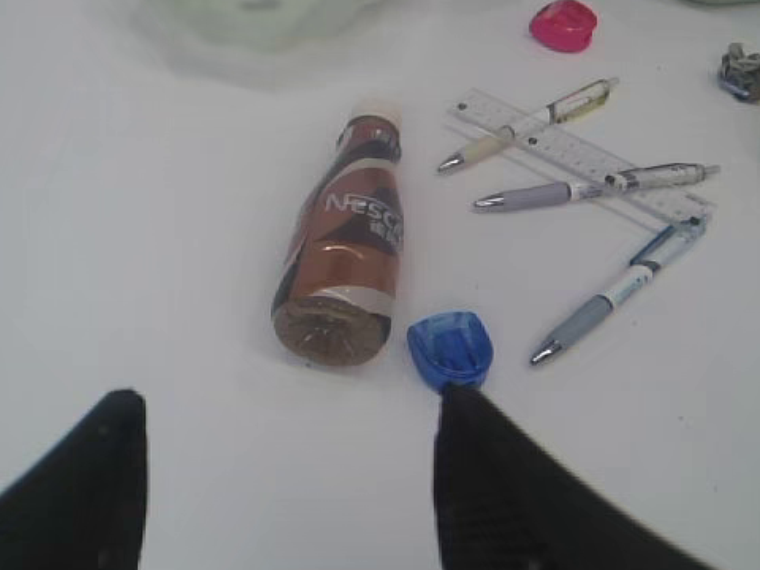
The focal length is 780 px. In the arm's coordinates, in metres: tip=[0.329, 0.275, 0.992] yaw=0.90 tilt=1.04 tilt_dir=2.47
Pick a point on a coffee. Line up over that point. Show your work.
Coffee: at (342, 241)
Where the gripper would land: below the image
Gap right in the image ≈ 0.030 m
Gap up in the image ≈ 0.183 m
Image right, in the arm's axes = (cos(yaw), sin(yaw)) = (cos(0.90), sin(0.90)) = (0.622, 0.783)
Image up, in the arm's axes = (-sin(yaw), cos(yaw)) = (-0.783, 0.622)
Move = gap right * image right + gap up * image up = 0.030 * (0.622, 0.783) + 0.183 * (-0.783, 0.622) = (-0.125, 0.137) m
Goal = tip + move = (0.329, 0.275) + (-0.125, 0.137) = (0.204, 0.412) m
Length of the move = sqrt((-0.125)^2 + 0.137^2) = 0.185 m
Lined up to begin with (within 0.02 m)? 0.185 >= 0.02, so no
